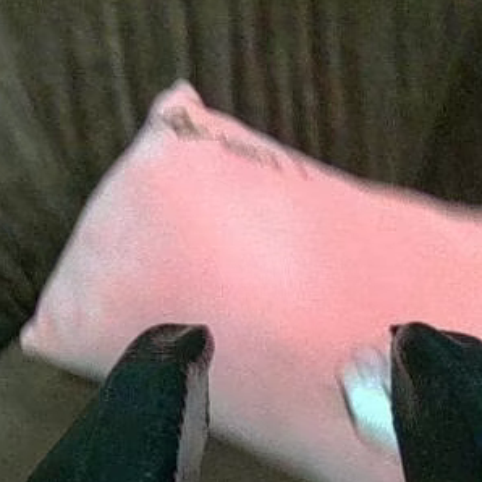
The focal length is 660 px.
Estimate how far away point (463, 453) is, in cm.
7.1
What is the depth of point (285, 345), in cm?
46.5
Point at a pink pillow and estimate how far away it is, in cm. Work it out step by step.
Pixel: (214, 227)
Opposite edges: (235, 442), (365, 181)
Size in pixels = √((365 − 235)² + (442 − 181)²) = 292 px
Actual size ≈ 22.4 cm
Depth = focal length × actual size / size in pixels = 660 × 22.4 / 292 = 50.6 cm
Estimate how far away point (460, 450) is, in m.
0.07
